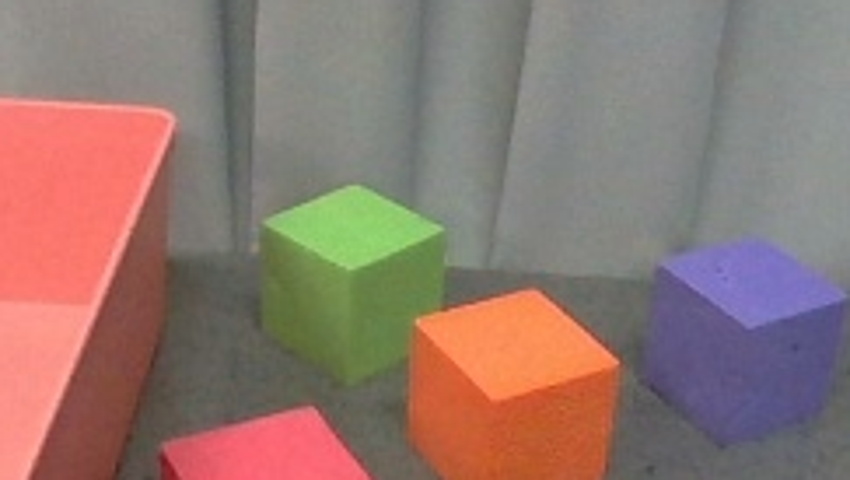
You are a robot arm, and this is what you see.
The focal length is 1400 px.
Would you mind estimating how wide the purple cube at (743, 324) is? 3.3 in
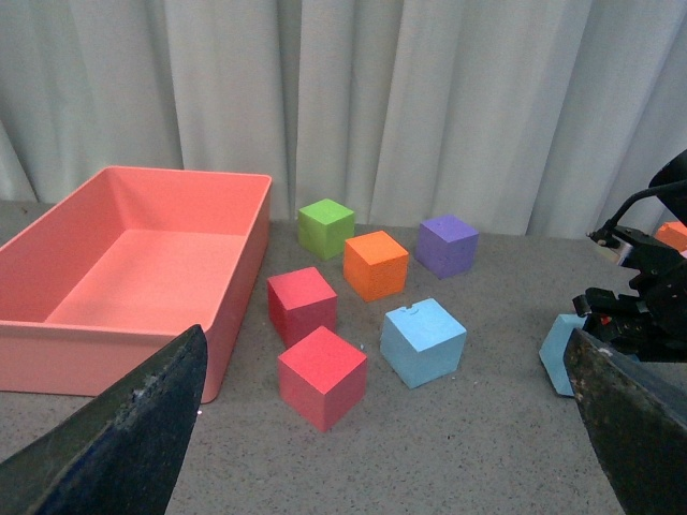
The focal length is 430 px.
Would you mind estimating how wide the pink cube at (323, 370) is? 3.2 in
